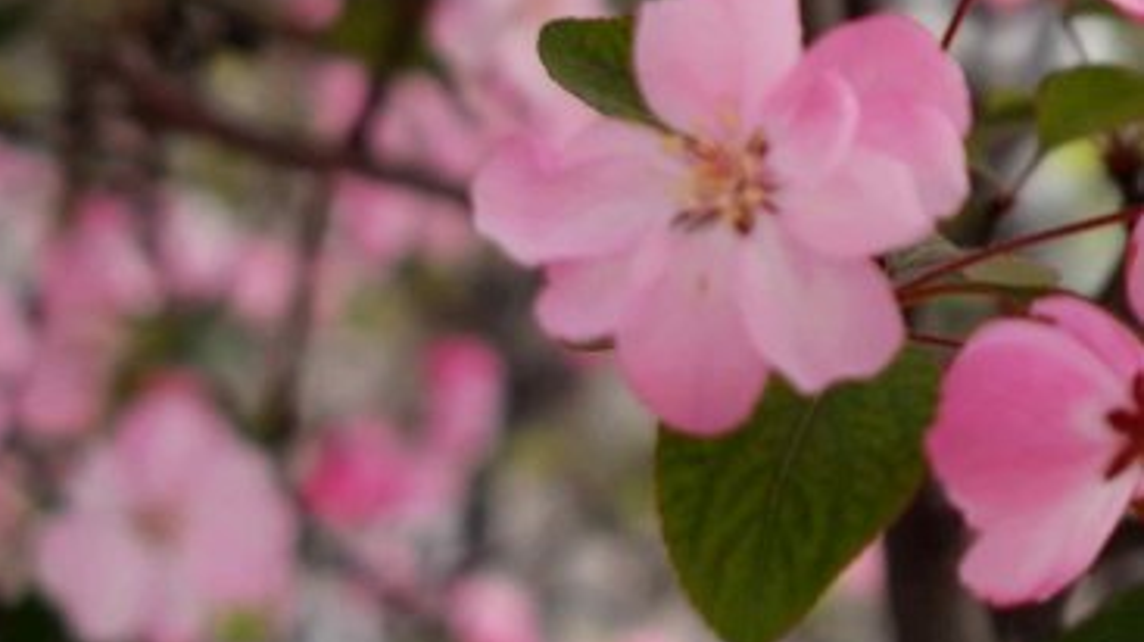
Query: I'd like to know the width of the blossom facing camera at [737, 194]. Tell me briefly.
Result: Close to 0.041 meters.
